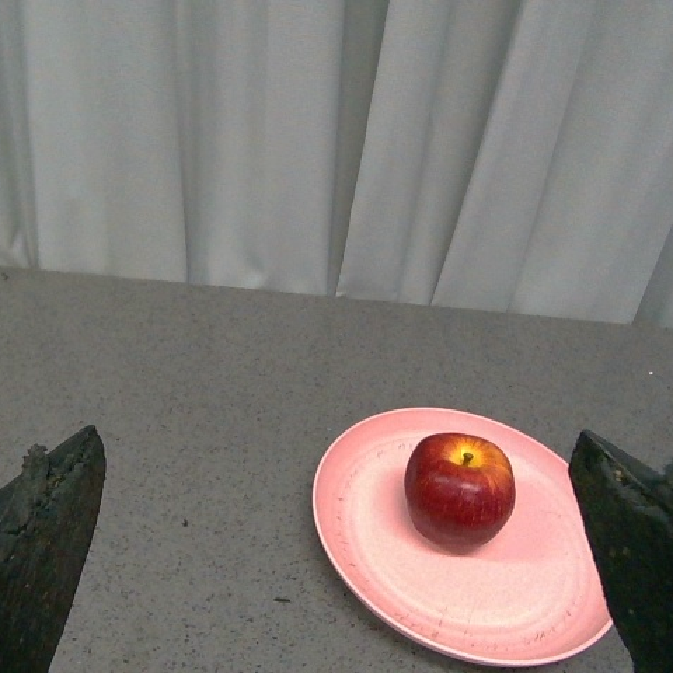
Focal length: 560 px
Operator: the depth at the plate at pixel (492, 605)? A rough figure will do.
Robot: 38 cm
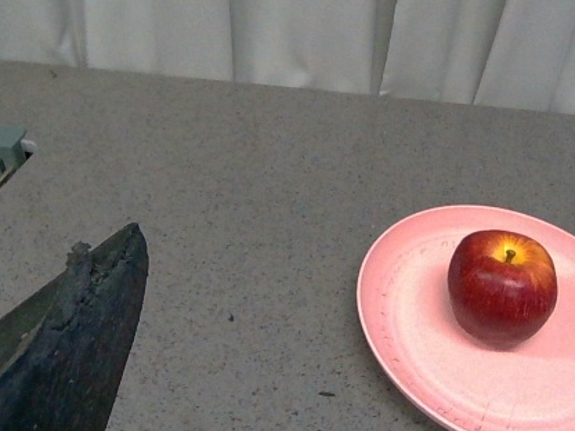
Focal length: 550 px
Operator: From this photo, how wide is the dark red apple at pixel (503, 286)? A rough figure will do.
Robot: 7 cm
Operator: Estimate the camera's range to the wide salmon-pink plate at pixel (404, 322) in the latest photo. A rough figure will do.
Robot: 42 cm
